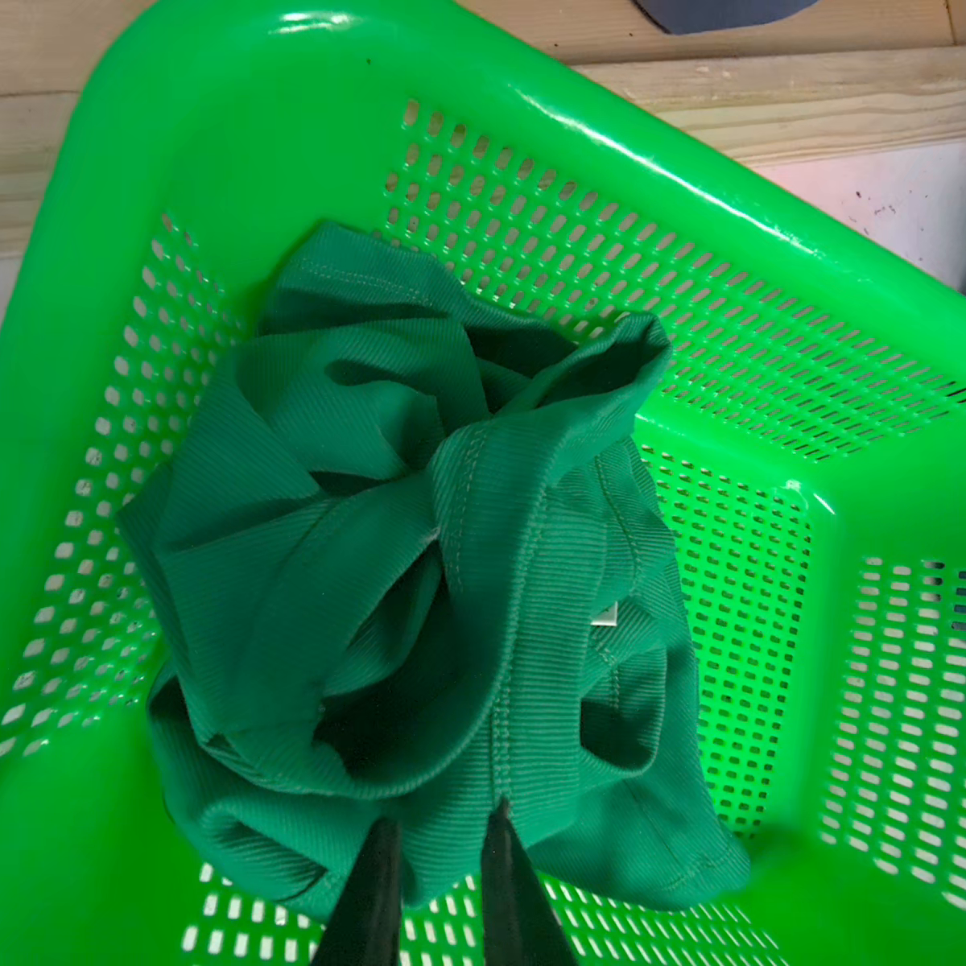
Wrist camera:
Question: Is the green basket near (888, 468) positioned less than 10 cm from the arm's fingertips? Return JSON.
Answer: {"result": false}

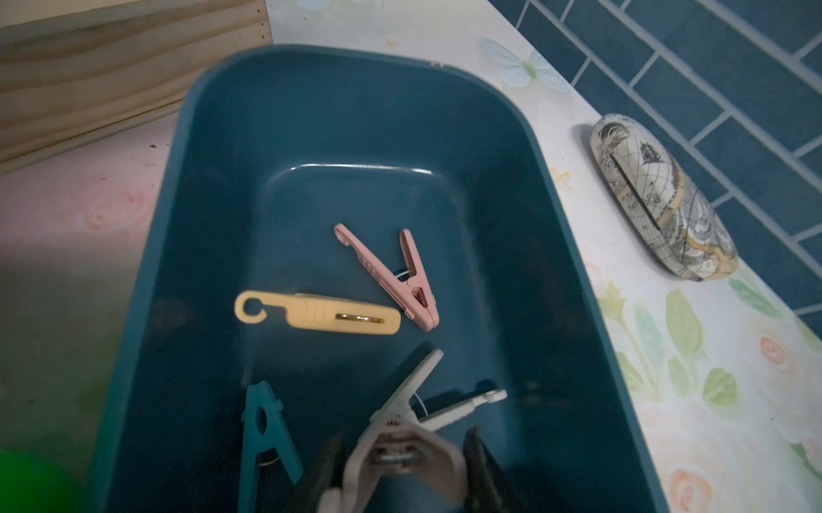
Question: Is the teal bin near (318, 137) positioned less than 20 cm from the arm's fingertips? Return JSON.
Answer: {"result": true}

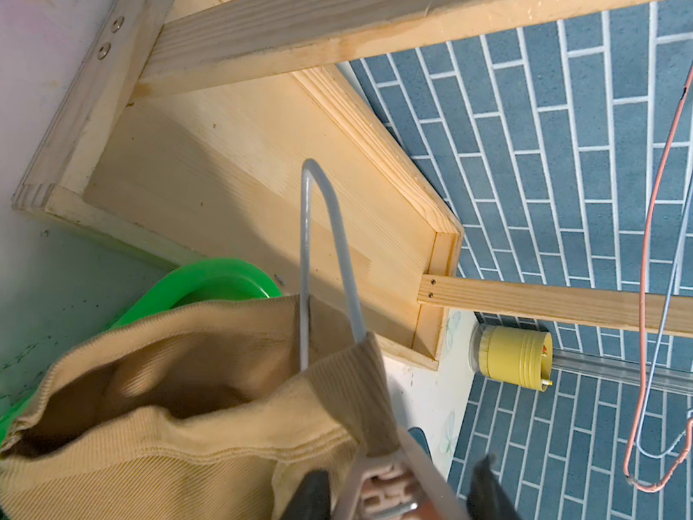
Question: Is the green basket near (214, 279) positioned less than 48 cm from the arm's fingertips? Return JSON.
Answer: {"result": true}

